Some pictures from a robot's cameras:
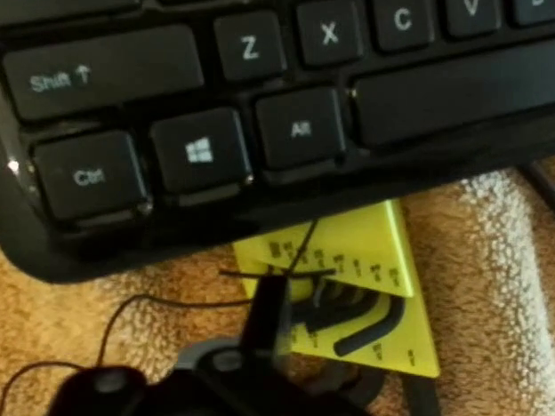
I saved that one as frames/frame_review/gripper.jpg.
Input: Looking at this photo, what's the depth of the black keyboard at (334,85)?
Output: ~159 millimetres
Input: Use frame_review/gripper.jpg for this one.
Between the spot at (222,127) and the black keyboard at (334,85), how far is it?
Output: ~29 millimetres
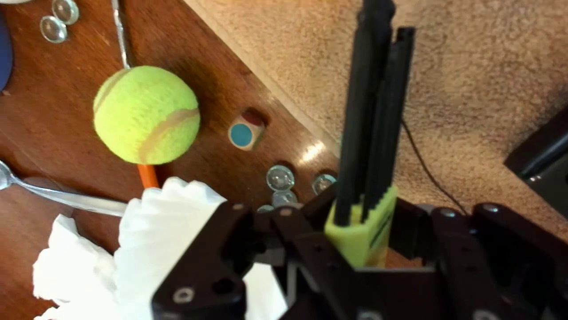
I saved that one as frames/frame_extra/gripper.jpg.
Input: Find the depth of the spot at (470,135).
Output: ~191 millimetres
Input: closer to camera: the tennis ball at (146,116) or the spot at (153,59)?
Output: the tennis ball at (146,116)
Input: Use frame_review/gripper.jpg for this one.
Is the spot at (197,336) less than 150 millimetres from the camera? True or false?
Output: false
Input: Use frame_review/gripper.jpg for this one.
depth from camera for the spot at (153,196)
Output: ~156 millimetres
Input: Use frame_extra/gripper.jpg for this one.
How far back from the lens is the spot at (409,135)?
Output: ~200 millimetres
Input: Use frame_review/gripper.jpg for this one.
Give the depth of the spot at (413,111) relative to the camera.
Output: ~161 millimetres
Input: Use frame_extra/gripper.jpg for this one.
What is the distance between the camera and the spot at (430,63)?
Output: ~184 millimetres
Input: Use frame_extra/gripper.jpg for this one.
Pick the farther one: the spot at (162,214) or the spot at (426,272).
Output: the spot at (162,214)
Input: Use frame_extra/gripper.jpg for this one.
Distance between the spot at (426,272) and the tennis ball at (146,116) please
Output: ~169 millimetres
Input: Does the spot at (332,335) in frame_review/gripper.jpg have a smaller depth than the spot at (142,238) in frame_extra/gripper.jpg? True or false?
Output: true
